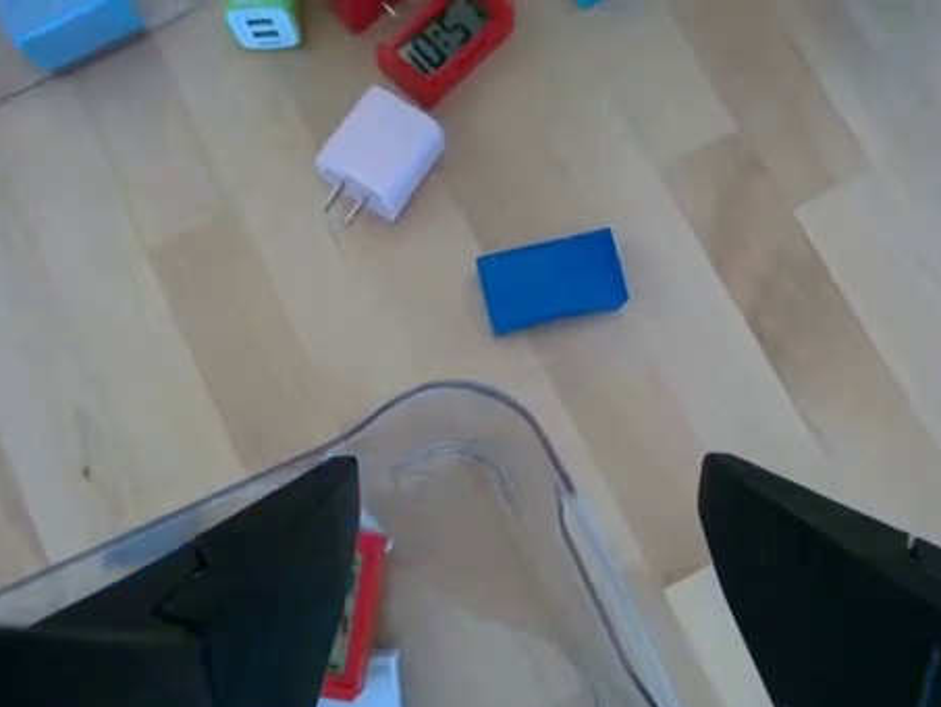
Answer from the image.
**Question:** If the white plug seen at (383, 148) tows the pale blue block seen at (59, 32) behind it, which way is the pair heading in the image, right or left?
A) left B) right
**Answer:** B

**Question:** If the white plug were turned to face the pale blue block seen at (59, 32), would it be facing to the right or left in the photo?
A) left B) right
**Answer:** A

